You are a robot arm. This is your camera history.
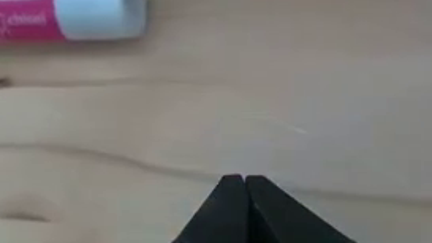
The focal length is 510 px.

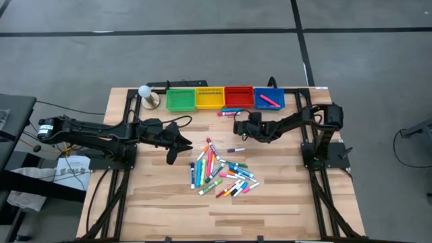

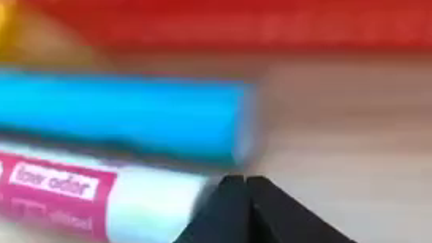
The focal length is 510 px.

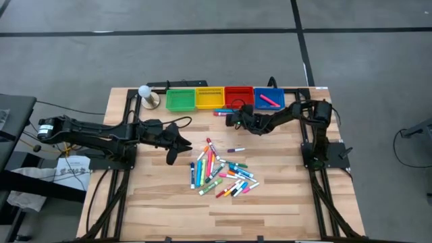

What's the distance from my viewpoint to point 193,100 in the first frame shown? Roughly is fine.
About 115 mm.
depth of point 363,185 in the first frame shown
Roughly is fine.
Looks like 100 mm.
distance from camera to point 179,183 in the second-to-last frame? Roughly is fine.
About 103 mm from the camera.
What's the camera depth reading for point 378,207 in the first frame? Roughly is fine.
Its depth is about 98 mm.
